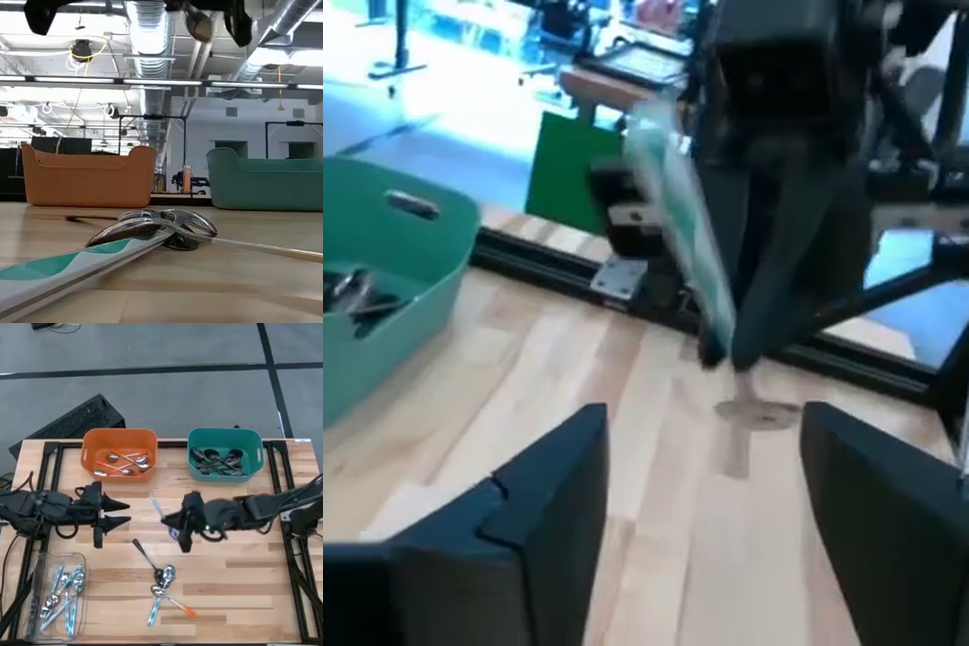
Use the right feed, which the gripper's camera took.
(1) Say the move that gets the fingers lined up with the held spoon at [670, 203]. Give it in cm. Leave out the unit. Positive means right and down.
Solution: (-0.6, -3.5)
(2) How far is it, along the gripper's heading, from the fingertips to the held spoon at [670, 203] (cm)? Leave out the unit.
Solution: 5.0
